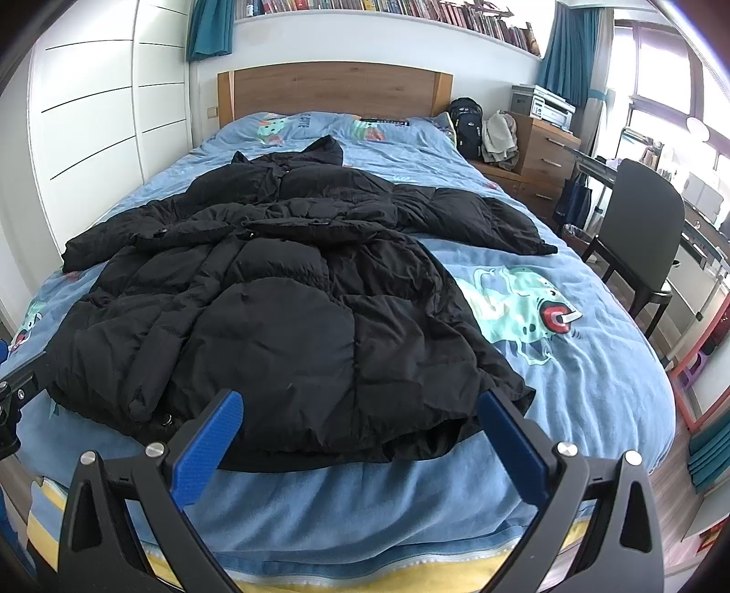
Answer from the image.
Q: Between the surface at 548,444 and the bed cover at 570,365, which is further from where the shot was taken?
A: the bed cover at 570,365
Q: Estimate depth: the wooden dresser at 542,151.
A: 1.293 metres
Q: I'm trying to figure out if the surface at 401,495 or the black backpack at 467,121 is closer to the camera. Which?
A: the surface at 401,495
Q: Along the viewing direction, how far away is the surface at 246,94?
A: 1.324 metres
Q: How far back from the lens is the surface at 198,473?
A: 0.067 metres
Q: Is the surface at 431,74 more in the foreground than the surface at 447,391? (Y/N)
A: N
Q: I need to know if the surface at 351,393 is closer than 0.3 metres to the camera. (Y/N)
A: Y
